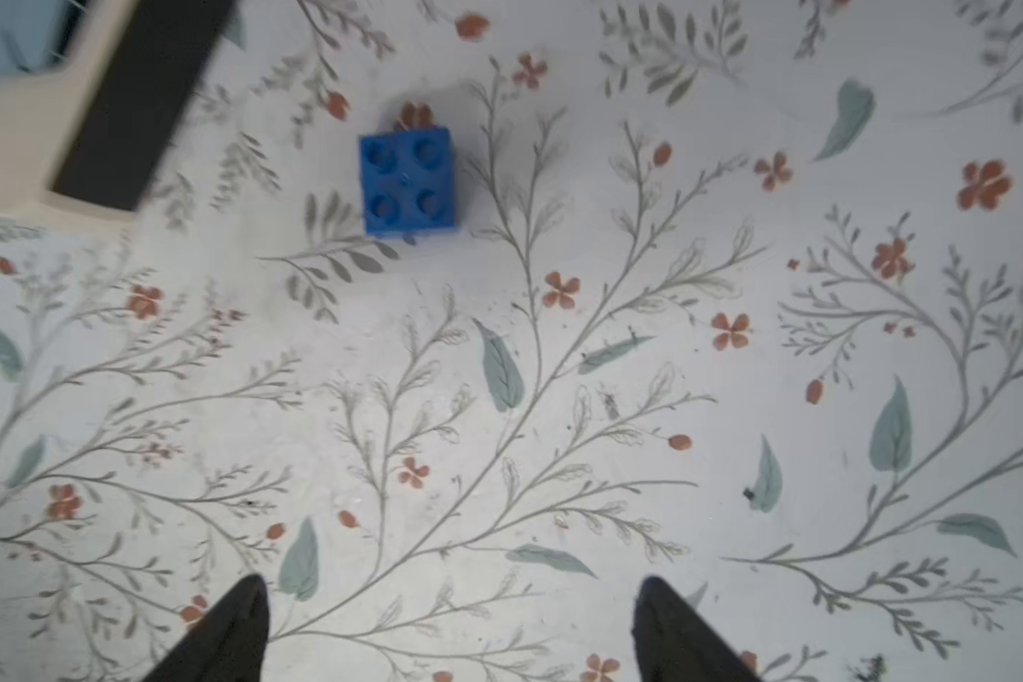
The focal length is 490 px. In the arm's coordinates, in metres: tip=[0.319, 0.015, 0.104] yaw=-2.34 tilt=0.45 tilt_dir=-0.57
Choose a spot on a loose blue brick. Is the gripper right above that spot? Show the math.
Loose blue brick: pixel (407, 181)
Spot straight below the gripper: (482, 459)
Gap right in the image ≈ -0.025 m
Gap up in the image ≈ 0.094 m
Image right, in the arm's axes = (cos(yaw), sin(yaw)) = (cos(-2.34), sin(-2.34)) = (-0.696, -0.718)
Image up, in the arm's axes = (-sin(yaw), cos(yaw)) = (0.718, -0.696)
Move = gap right * image right + gap up * image up = -0.025 * (-0.696, -0.718) + 0.094 * (0.718, -0.696) = (0.085, -0.047) m
Target = tip + move = (0.319, 0.015) + (0.085, -0.047) = (0.404, -0.032) m
Length of the move = sqrt(0.085^2 + (-0.047)^2) = 0.097 m
Lined up (within 0.02 m)? 0.097 >= 0.02, so no
